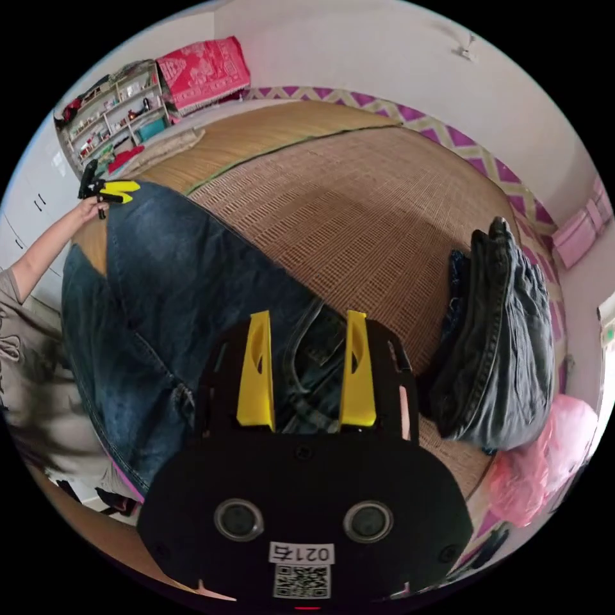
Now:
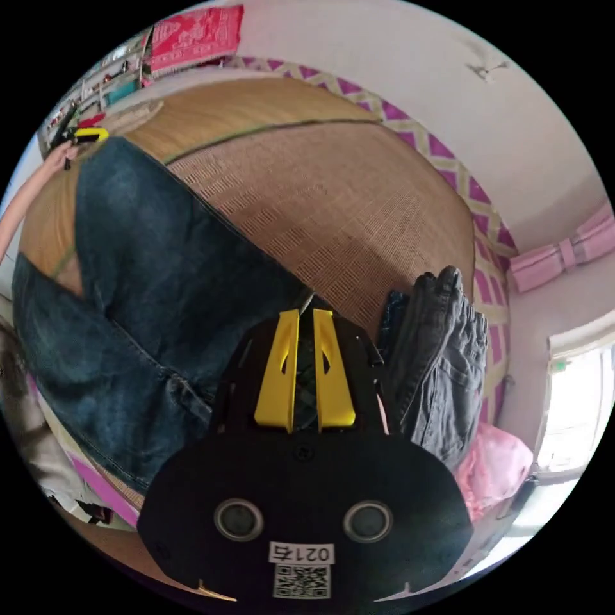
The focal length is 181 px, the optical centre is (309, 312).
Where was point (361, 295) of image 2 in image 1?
[426, 257]
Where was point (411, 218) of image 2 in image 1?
[453, 198]
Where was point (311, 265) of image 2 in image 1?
[376, 232]
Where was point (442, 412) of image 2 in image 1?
[526, 355]
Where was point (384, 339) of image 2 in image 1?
[456, 290]
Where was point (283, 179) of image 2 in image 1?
[335, 172]
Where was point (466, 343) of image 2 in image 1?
[530, 287]
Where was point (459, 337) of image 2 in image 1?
[522, 280]
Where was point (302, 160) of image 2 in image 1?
[346, 158]
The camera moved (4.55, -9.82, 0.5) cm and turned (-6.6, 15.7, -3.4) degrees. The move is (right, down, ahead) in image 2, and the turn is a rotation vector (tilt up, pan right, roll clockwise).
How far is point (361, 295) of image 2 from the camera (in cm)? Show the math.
Same point in image 1: (426, 257)
Lens distortion: too large to triangulate
Depth ≈ 32.5 cm
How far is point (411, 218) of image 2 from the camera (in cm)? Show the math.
Same point in image 1: (453, 198)
Lens distortion: too large to triangulate
Depth ≈ 45.9 cm
